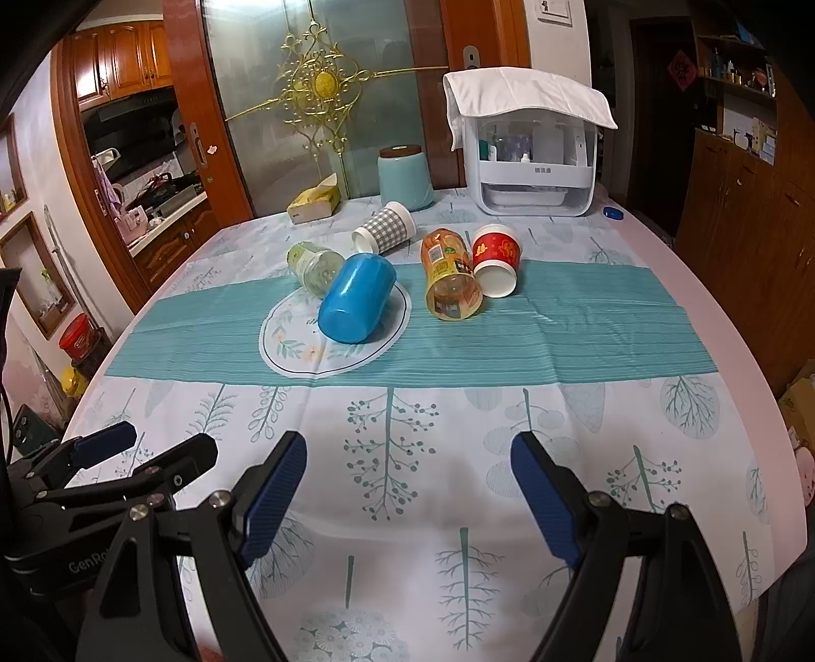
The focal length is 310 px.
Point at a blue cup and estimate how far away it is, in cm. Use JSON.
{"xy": [357, 295], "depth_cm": 32.6}
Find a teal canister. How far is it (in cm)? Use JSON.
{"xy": [406, 185], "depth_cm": 56.5}
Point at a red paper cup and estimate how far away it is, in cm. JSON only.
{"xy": [496, 247], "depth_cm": 35.4}
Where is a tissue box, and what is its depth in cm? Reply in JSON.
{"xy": [315, 203], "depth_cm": 62.9}
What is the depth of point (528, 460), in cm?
10.4
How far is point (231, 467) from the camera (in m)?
0.252
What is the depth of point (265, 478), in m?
0.084
